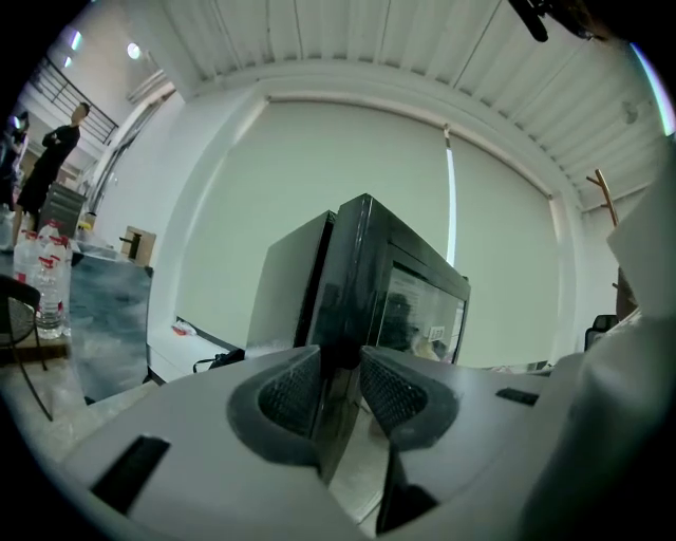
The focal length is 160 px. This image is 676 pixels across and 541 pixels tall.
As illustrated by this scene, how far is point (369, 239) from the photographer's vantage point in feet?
0.372

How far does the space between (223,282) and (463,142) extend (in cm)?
229.3

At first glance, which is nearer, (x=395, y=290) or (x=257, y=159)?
(x=395, y=290)

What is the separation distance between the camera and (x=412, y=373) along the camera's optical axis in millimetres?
66

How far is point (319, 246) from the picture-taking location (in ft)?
0.454

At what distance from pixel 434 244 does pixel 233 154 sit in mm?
1638

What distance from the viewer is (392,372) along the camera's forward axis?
0.073 m

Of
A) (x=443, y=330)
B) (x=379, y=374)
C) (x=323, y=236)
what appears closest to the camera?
(x=379, y=374)

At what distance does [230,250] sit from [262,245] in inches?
8.84

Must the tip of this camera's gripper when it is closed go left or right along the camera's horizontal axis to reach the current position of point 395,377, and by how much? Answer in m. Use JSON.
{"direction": "right", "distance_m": 0.020}

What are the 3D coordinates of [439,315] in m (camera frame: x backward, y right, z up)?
(-0.182, 0.128, -0.062)

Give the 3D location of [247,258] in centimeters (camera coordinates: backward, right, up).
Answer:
(-88.5, -55.8, 5.5)

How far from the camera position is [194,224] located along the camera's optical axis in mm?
899

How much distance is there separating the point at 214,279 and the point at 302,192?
2.587 feet

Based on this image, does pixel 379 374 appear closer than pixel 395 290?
Yes

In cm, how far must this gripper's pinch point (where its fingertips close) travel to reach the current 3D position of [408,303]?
6.4

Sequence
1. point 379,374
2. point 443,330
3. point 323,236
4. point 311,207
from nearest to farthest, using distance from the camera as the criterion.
point 379,374, point 323,236, point 443,330, point 311,207

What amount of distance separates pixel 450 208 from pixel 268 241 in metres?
1.217

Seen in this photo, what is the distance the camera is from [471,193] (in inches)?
37.99

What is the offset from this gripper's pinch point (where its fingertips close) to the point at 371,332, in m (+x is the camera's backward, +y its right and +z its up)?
(-0.004, 0.015, 0.005)

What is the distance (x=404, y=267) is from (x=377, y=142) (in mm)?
1313

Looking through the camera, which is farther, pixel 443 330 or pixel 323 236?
pixel 443 330

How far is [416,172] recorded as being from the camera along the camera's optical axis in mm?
977

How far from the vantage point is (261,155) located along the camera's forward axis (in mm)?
984

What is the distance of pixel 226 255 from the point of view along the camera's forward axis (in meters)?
0.884

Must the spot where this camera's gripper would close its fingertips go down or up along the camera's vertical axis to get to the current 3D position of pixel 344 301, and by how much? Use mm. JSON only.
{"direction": "up", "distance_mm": 30}

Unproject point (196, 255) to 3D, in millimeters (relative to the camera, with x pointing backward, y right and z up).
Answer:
(-877, -980, 84)
